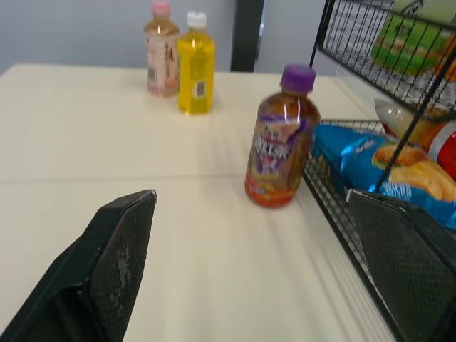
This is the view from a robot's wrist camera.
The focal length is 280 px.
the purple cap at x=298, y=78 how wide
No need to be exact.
Around 3 centimetres across.
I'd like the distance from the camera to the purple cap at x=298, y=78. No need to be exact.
Approximately 25 centimetres.
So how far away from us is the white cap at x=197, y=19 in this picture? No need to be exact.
The white cap at x=197, y=19 sits about 40 centimetres away.
